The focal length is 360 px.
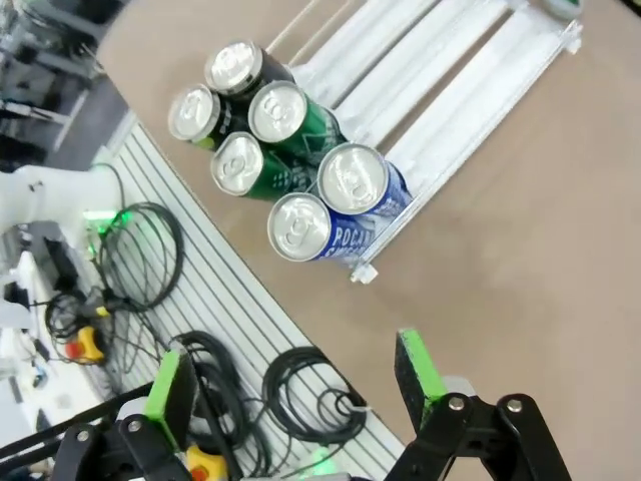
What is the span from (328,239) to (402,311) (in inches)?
6.46

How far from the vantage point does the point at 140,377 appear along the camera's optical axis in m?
0.72

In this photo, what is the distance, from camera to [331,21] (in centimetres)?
40.2

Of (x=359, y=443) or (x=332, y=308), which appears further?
(x=359, y=443)

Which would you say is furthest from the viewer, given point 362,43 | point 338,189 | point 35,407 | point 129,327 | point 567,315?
point 35,407

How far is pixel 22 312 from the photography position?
771 mm

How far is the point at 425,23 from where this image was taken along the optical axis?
1.153 ft

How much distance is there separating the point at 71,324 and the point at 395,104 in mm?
877

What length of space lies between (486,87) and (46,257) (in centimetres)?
104.3

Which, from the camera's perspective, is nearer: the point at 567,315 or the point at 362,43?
the point at 567,315

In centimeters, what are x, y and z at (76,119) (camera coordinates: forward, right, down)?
(200.7, -169.2, -90.3)

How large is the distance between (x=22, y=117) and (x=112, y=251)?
2.91 meters

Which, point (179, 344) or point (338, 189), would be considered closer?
point (338, 189)

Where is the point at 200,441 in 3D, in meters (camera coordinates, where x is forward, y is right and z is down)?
(0.633, -0.240, 0.384)

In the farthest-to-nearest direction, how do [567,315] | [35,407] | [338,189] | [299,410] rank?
[35,407], [299,410], [567,315], [338,189]

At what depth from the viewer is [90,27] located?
64.27 inches

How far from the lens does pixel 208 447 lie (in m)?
0.62

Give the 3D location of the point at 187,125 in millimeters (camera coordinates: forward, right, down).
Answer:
(296, -118, -110)

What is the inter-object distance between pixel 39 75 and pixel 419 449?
10.785ft

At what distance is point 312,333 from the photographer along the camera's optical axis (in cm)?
41.7

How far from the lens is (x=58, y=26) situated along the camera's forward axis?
5.178ft

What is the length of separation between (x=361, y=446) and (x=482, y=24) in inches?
24.59

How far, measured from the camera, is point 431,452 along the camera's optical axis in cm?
7.5
